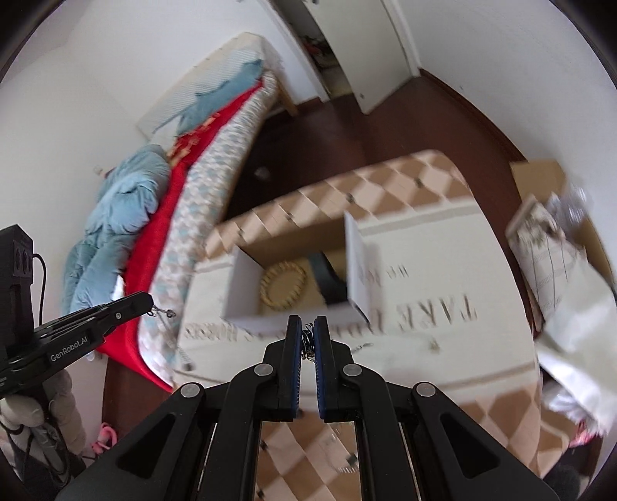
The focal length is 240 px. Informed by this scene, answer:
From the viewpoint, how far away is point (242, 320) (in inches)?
11.18

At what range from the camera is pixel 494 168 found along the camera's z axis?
749mm

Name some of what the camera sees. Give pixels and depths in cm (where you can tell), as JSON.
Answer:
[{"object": "box", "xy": [247, 278], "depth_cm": 35.9}, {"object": "chain", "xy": [307, 339]}]

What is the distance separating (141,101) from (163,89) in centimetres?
31.7

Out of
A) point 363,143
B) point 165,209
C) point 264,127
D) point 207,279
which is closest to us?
point 207,279

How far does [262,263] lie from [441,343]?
0.293 m

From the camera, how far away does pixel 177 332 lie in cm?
50.1

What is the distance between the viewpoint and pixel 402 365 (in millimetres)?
232

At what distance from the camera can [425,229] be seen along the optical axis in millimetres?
301

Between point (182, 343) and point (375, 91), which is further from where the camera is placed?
point (375, 91)

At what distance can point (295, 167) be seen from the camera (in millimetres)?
1366

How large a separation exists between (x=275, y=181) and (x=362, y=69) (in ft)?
3.206

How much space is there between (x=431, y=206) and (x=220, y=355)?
40.6cm

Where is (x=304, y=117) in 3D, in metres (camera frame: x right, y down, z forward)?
(-0.022, -1.222, 1.749)

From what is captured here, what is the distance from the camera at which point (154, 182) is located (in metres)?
0.685

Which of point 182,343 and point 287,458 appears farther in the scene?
point 182,343

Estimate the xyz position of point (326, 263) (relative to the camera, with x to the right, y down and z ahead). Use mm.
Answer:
(24, 2, 287)

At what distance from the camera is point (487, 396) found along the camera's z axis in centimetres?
16.5
